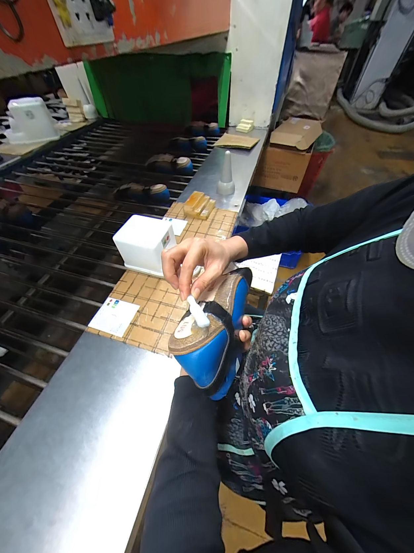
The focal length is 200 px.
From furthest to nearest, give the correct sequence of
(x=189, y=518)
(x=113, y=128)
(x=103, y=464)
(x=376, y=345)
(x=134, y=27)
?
(x=113, y=128), (x=134, y=27), (x=103, y=464), (x=189, y=518), (x=376, y=345)

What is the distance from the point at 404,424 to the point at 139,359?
37.7 cm

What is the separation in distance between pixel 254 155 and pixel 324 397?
1134mm

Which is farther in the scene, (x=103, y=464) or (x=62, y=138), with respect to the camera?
(x=62, y=138)

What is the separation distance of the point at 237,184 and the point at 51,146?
1156 millimetres

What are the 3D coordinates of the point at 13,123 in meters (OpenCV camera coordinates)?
(-1.025, -0.811, 1.034)

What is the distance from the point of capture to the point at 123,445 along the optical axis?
0.305 m

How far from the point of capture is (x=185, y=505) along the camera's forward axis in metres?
0.186

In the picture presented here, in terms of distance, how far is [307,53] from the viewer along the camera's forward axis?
1.665 metres

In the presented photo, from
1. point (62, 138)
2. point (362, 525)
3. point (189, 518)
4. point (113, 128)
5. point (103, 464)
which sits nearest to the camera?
point (362, 525)

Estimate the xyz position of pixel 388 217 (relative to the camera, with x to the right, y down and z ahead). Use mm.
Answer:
(189, -62, 203)

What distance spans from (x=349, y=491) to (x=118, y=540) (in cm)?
32.6

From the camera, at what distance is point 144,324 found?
419 millimetres

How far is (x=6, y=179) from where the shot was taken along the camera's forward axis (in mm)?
960

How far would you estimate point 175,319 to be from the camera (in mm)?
425

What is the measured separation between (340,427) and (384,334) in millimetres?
62

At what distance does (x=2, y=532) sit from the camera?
0.844 feet

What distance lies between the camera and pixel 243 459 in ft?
0.991

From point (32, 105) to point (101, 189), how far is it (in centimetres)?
59.1

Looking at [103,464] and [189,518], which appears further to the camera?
[103,464]

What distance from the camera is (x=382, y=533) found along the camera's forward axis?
7.8cm

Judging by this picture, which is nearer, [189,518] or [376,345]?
[376,345]

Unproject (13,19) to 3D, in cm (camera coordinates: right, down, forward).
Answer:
(-20.5, -27.2, 20.7)
